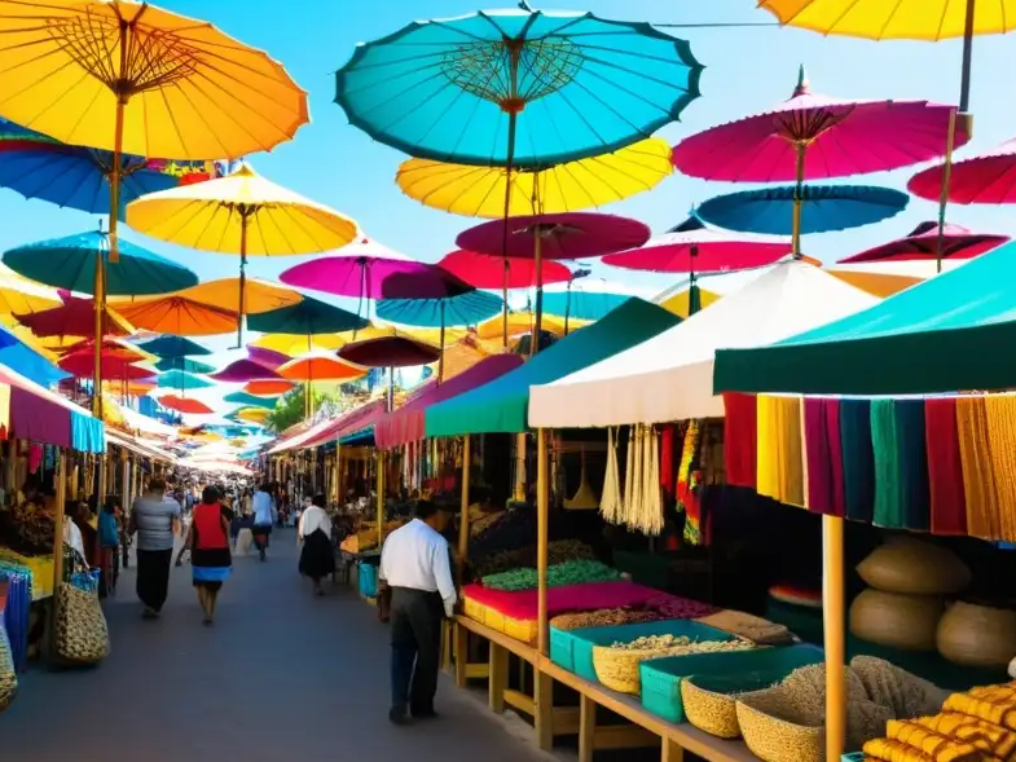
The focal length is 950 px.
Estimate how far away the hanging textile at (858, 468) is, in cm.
306.1
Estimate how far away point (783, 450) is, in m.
3.38
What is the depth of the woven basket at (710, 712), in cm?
424.6
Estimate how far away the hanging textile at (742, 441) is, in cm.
360.9
